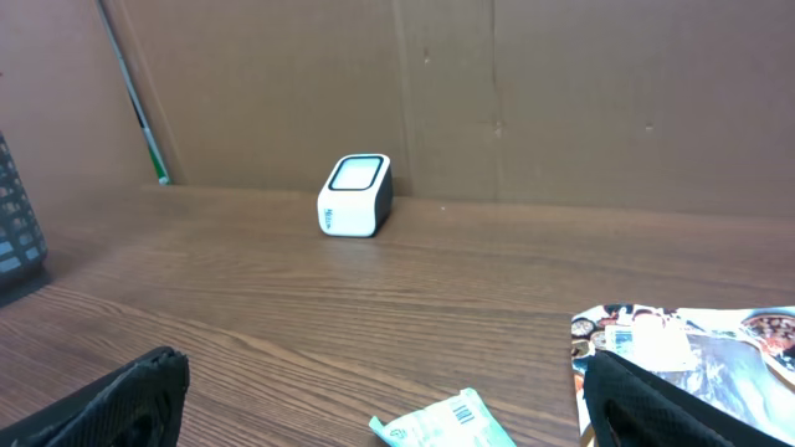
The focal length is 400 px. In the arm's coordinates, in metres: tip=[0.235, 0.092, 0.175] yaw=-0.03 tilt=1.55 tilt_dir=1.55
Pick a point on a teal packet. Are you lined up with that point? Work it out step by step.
Teal packet: pixel (456, 422)
Spot straight below the gripper: below the image
Error right in the image ≈ 0.021 m
Error up in the image ≈ 0.113 m
Image right, in the arm's axes = (cos(yaw), sin(yaw)) = (cos(-0.03), sin(-0.03)) = (1.000, -0.030)
Image up, in the arm's axes = (-sin(yaw), cos(yaw)) = (0.030, 1.000)
Move = error right × image right + error up × image up = 0.021 × (1.000, -0.030) + 0.113 × (0.030, 1.000) = (0.024, 0.112) m
Goal = tip + move = (0.235, 0.092) + (0.024, 0.112) = (0.259, 0.204) m
Length of the move = √(0.024² + 0.112²) = 0.115 m
Lined up (within 0.02 m)? 0.115 ≥ 0.02, so no
